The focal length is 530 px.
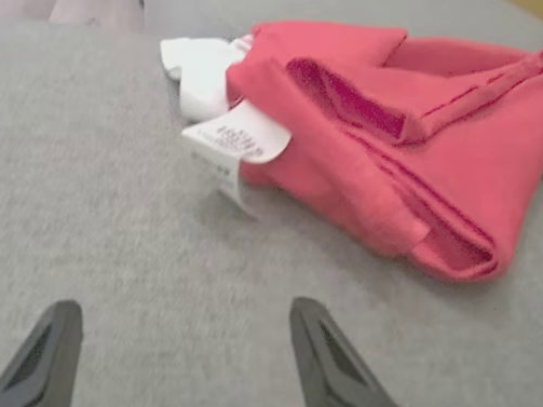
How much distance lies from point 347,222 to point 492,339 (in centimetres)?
5.9

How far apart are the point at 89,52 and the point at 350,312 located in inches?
8.53

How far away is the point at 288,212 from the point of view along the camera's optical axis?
7.97 inches

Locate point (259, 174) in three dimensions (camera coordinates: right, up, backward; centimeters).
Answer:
(-0.5, 1.1, -20.5)

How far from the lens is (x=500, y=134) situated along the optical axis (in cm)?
25.9

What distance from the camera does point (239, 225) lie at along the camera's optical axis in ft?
0.620

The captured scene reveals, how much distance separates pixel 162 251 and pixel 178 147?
0.066m

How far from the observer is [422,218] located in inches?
7.52

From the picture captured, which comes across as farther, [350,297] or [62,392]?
[350,297]

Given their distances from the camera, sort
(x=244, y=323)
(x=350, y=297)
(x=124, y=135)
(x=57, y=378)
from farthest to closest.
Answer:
(x=124, y=135) > (x=350, y=297) > (x=244, y=323) > (x=57, y=378)

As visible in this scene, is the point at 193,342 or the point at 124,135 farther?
the point at 124,135

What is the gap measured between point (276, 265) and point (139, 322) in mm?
53

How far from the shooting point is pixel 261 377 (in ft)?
0.462

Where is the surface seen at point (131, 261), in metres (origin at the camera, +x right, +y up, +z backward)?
(-0.044, -0.018, -0.161)

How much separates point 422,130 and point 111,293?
14.5 cm

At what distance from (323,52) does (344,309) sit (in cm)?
16.4

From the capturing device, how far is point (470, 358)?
0.167 meters

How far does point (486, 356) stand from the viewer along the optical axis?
0.170m

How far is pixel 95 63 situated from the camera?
0.284m

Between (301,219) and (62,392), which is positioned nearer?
(62,392)

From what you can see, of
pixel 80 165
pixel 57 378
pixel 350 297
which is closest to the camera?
pixel 57 378

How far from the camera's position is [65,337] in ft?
0.293

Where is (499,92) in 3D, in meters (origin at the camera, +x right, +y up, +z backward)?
(0.116, 0.056, -0.303)
